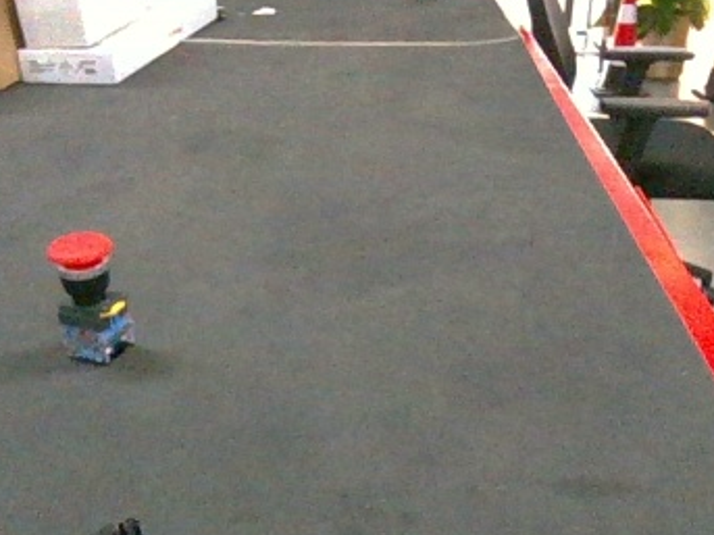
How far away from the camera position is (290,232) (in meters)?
0.76

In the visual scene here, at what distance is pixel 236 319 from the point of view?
609 millimetres

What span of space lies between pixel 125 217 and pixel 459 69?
0.69 meters

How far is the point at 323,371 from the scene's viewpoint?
543 mm

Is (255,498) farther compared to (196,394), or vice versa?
(196,394)

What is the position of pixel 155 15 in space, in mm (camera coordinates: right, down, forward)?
(-340, -422, 1487)

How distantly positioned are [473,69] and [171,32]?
0.52m

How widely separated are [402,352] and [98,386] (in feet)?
0.65

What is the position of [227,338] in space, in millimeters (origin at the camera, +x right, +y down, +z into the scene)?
(-89, 50, 585)

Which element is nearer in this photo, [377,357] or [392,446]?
[392,446]

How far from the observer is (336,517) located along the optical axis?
41.5 centimetres

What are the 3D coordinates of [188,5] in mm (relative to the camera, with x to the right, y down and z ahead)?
(-302, -468, 1582)

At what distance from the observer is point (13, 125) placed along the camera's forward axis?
1.07 meters

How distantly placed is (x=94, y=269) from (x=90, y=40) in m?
0.81

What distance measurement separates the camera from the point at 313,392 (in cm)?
52.1

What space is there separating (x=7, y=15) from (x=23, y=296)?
71.9 centimetres

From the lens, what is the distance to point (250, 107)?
113.5 cm

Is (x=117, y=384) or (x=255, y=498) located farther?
(x=117, y=384)

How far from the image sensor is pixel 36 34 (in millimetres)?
1231

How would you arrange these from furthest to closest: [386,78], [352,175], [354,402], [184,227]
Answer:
[386,78] > [352,175] > [184,227] > [354,402]

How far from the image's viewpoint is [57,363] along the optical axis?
553 millimetres

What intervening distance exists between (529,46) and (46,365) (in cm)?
115.9

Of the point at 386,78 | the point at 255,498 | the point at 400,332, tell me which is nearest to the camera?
the point at 255,498
